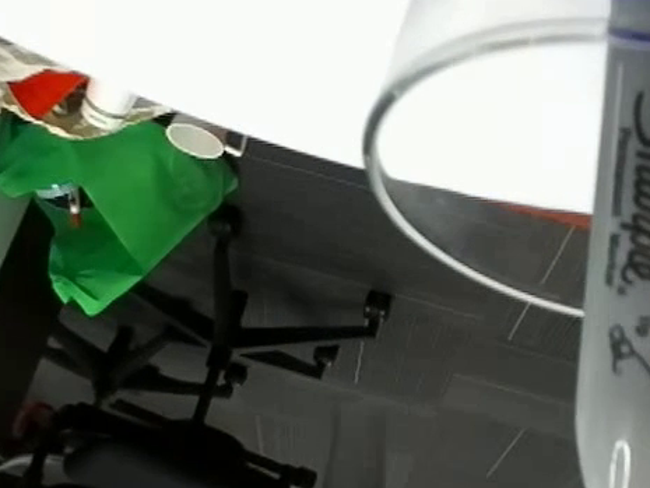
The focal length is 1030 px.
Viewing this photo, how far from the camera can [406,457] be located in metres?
3.545

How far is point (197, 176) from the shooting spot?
1899 millimetres

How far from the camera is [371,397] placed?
9.988ft

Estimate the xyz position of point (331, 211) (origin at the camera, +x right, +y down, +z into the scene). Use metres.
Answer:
(0.017, -0.062, 2.060)

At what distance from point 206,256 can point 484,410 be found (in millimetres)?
993

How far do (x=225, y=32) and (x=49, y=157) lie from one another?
5.005ft

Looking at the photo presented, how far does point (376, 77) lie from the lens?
11.27 inches

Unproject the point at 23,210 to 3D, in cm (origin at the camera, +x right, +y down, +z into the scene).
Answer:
(-56.1, -5.8, 199.9)

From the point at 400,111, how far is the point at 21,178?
171.1 cm

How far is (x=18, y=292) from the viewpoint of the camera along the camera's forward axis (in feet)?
7.188

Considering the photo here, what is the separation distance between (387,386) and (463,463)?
0.669 m

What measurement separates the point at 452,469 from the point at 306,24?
11.034ft

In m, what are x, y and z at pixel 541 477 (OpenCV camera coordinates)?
(0.722, 0.778, 3.319)

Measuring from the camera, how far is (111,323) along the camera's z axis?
9.756ft

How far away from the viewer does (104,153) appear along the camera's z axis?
1766mm

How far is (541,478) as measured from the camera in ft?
10.886

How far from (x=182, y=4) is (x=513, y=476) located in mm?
3275

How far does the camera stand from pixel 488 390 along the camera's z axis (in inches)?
107.31
